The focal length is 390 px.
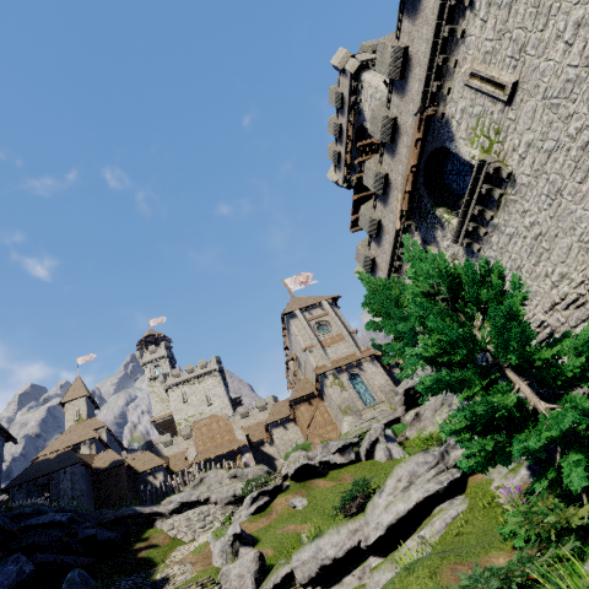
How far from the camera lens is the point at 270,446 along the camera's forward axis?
42.6m

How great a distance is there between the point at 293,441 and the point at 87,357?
3738 centimetres

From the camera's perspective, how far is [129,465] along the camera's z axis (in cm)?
3574

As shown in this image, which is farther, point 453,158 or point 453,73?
point 453,158

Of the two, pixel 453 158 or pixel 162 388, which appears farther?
pixel 162 388

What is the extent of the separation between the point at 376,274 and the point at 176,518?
23.1 meters

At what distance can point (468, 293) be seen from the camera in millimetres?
9171

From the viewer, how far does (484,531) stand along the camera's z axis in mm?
9529

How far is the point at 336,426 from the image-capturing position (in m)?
38.0

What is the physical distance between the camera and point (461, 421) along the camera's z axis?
7.87m

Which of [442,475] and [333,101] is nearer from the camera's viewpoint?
[442,475]

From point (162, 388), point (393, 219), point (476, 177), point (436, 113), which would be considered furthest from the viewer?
point (162, 388)

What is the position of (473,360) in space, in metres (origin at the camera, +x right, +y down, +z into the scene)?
(4.09, 1.58, 9.38)

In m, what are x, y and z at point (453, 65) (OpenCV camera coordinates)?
(6.38, -9.21, 17.70)

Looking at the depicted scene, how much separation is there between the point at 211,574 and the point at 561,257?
19594 mm

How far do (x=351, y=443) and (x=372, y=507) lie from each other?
41.8 feet

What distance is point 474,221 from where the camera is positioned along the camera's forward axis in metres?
18.9

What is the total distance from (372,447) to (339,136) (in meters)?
27.7

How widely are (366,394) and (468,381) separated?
3010 centimetres

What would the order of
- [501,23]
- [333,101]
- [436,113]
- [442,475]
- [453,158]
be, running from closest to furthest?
[442,475] < [501,23] < [436,113] < [453,158] < [333,101]

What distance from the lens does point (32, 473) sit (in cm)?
3222

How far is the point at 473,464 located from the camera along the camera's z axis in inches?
294

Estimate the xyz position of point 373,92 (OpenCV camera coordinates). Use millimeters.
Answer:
(5979, -15487, 32972)
